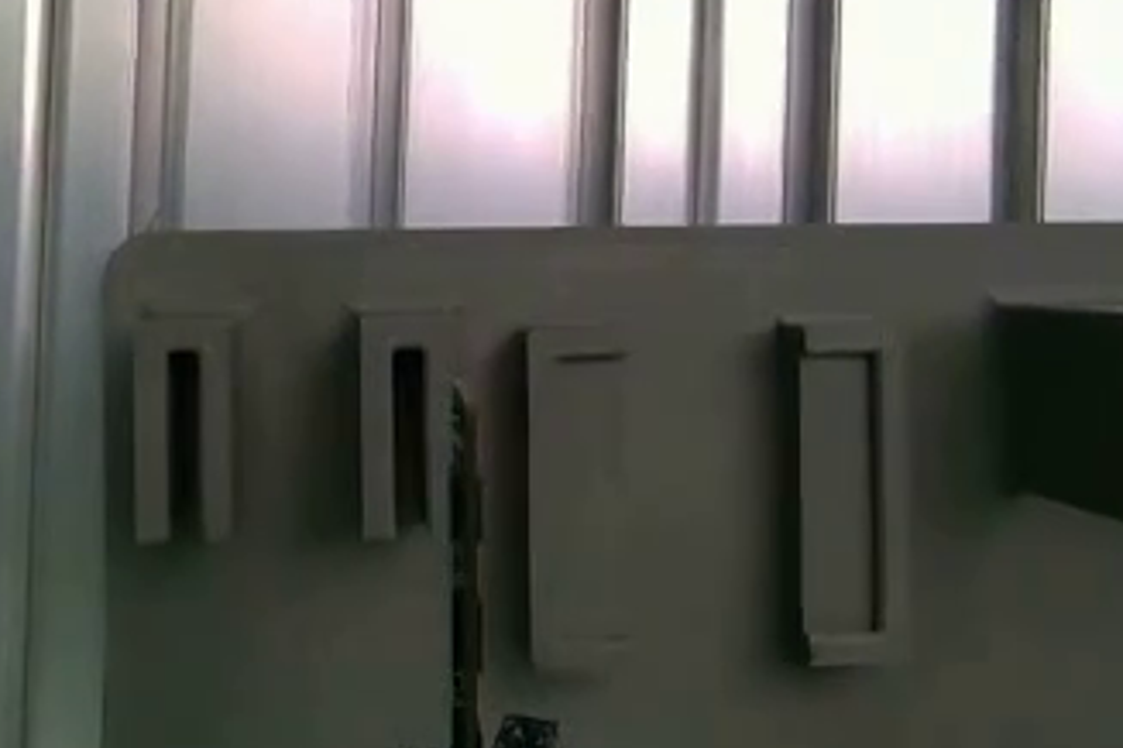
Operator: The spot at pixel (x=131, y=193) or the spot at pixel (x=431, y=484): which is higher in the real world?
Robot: spot at pixel (x=431, y=484)
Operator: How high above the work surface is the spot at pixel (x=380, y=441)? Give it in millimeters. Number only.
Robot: 25
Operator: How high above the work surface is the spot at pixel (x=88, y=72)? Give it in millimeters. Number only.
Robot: 0
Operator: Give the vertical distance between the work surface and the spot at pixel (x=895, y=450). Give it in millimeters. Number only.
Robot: 18
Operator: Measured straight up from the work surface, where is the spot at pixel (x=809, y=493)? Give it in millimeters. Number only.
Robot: 15
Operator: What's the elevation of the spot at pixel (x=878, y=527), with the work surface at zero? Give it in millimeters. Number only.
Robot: 17
